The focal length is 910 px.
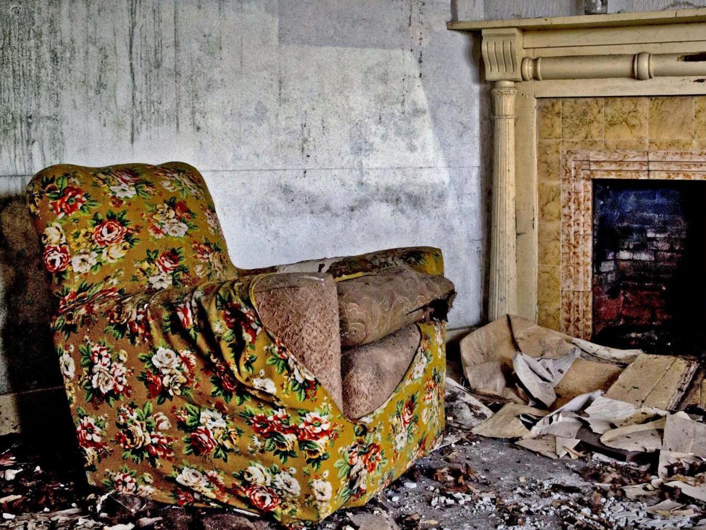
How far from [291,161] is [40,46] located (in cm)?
104

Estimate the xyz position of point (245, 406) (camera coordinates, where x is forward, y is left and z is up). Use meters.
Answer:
(2.27, 0.27, -0.35)

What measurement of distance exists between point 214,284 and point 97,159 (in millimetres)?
1224

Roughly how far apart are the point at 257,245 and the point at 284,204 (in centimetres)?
20

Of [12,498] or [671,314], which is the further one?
[671,314]

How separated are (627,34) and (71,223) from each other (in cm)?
238

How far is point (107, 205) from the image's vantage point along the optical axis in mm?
2608

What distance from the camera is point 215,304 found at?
2.22 meters

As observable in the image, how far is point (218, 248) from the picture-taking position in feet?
9.47

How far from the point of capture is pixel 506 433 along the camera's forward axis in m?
3.08

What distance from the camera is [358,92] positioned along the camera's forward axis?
3784 millimetres

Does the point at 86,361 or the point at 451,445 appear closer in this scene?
the point at 86,361

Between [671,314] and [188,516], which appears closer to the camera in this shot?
[188,516]

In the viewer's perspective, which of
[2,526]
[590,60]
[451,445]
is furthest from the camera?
[590,60]

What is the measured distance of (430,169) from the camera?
3.98 meters

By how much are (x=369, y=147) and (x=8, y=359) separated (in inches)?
65.1

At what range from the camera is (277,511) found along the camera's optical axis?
2.35m

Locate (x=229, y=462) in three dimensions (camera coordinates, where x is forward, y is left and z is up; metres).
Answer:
(2.35, 0.32, -0.51)

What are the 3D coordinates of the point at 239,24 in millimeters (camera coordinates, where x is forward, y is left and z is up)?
(3506, 437, 925)

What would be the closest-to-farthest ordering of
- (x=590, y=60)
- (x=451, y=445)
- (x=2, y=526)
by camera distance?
(x=2, y=526), (x=451, y=445), (x=590, y=60)

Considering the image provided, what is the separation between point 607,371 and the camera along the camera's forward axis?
11.5ft

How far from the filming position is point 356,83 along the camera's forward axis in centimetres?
378

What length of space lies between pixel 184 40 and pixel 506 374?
1.79m
